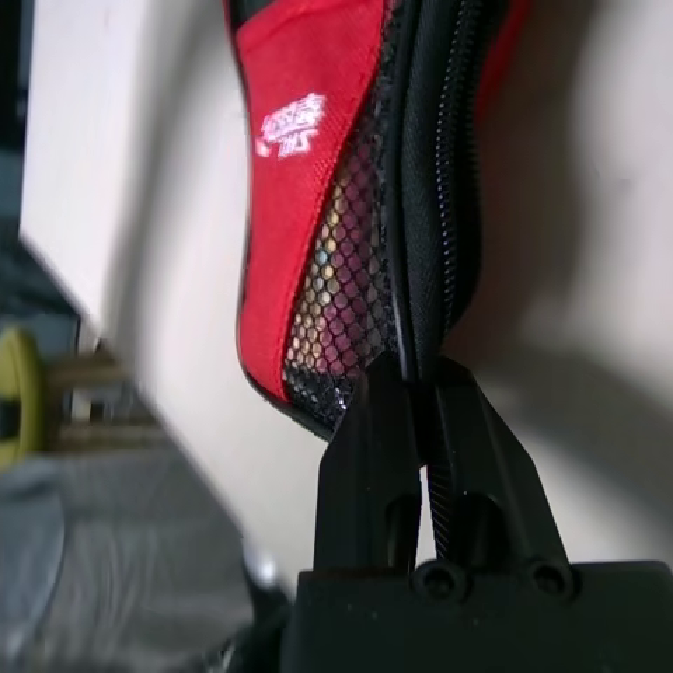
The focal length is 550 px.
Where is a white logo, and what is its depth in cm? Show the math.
Position in the image: (289, 126)
Opposite edges: (278, 157), (301, 98)
Apparent size = √((301 − 278)² + (157 − 98)²) = 63 px
Real size ≈ 1.7 cm
Depth = focal length × real size / apparent size = 550 × 1.7 / 63 = 14.8 cm
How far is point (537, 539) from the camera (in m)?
0.08
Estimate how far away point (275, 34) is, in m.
0.16
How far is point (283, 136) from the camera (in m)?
0.15
